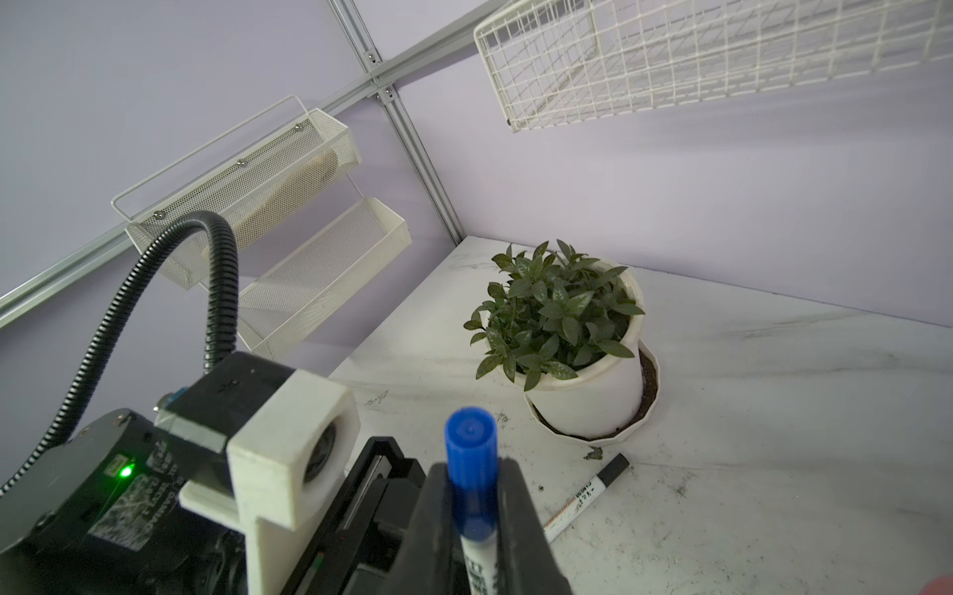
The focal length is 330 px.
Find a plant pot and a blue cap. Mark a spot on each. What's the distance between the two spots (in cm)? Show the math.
Plant pot: pixel (587, 405), depth: about 33.3 cm
Blue cap: pixel (468, 432), depth: about 7.9 cm
Gap across the image: about 14.0 cm
Depth gap = 33.3 - 7.9 = 25.4 cm
Distance = sqrt(gap across the image^2 + depth gap^2) = sqrt(14.0^2 + 25.4^2) = 29.0 cm
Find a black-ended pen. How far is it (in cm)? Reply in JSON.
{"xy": [593, 488], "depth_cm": 34.1}
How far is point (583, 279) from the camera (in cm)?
32.7
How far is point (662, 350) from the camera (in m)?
0.423
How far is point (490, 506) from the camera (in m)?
0.083
